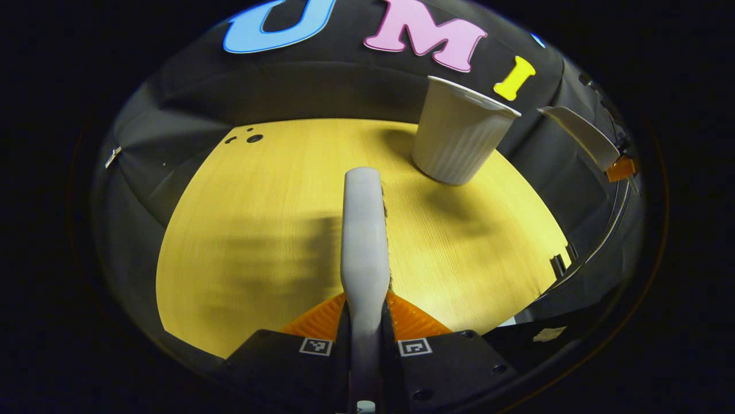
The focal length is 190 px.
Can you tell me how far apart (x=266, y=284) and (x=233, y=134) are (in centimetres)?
58.2

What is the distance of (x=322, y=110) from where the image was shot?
0.524 m

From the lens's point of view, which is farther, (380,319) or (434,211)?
(434,211)

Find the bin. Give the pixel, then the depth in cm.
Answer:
(456, 138), 31.4 cm

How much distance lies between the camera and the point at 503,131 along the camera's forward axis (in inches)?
10.39

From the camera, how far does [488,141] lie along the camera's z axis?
0.291 meters

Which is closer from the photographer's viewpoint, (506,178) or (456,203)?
(456,203)

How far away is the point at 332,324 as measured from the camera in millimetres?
92

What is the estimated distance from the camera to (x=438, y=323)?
0.287 feet

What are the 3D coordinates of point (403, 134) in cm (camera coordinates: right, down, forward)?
(12.7, -29.7, 57.5)

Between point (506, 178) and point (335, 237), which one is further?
point (506, 178)

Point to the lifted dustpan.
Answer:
(580,137)

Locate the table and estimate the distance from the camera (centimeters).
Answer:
(258, 230), 26.9 centimeters

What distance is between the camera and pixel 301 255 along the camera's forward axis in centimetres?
25.7

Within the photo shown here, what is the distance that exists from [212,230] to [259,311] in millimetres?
189

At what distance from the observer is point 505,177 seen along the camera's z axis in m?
0.526

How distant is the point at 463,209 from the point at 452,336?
362mm

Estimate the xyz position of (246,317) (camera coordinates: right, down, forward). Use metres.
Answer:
(-0.169, 0.169, 0.172)

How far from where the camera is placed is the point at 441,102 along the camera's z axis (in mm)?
278

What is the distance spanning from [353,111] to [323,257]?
55.3cm

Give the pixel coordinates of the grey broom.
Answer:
(362, 230)
